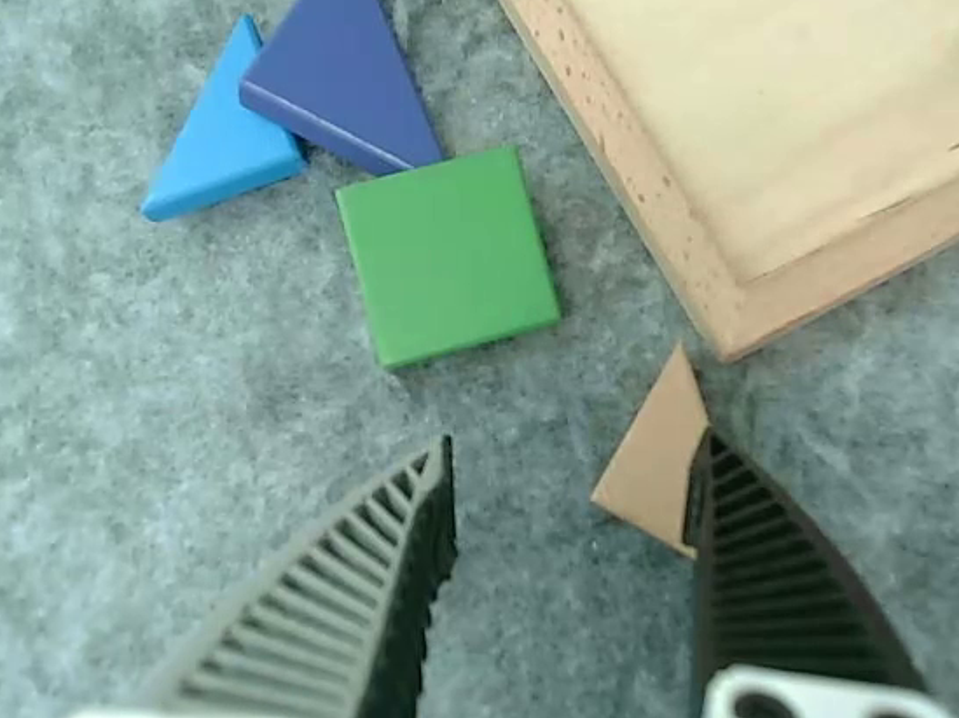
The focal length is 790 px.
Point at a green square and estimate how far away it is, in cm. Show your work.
Location: (444, 254)
Endpoints: (358, 280), (541, 233)
Span in the image = √((541 − 358)² + (280 − 233)²) = 189 px
True span ≈ 3.1 cm
Depth = focal length × true span / span in the image = 790 × 3.1 / 189 = 13.0 cm
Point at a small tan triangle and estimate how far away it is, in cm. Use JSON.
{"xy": [652, 458], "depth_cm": 13.2}
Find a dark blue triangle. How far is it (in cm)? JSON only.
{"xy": [346, 69], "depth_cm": 14.5}
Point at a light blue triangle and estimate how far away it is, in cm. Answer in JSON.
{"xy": [215, 133], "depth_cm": 14.8}
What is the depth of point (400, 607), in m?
0.093
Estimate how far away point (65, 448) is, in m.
0.144
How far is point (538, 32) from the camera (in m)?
0.146
